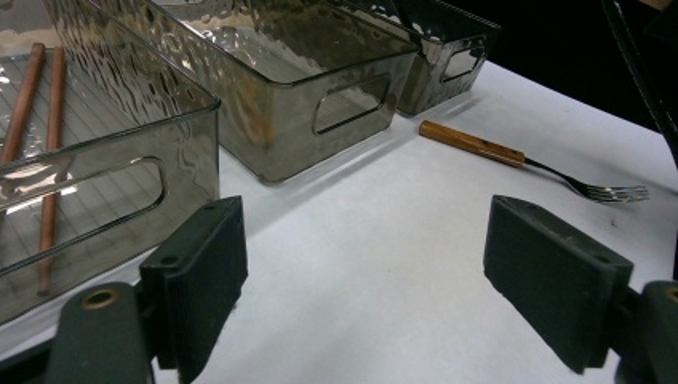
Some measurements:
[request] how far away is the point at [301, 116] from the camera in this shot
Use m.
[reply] about 0.216 m
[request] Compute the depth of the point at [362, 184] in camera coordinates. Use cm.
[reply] about 26.2 cm
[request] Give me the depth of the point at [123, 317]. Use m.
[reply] about 0.056 m
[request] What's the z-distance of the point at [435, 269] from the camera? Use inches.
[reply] about 8.5 in
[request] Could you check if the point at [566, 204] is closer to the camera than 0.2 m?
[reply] no
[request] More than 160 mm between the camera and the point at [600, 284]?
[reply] no
